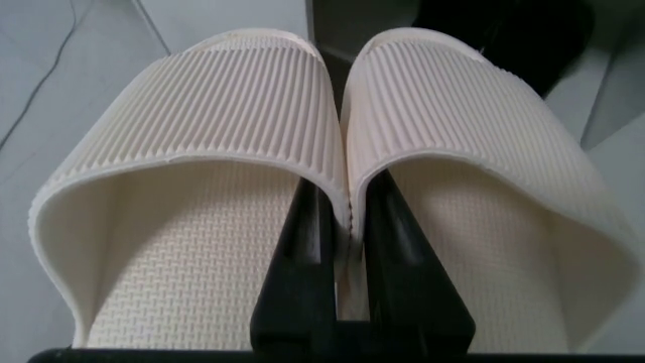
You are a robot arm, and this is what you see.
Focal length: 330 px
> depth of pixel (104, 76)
97.2 cm
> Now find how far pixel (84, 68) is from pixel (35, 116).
19.6 cm
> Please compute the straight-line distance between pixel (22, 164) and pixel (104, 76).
32.6 cm
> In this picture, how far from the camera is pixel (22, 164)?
86.9 cm
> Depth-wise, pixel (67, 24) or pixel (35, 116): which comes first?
pixel (35, 116)
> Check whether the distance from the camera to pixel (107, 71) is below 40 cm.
no
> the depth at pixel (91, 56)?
101.3 cm
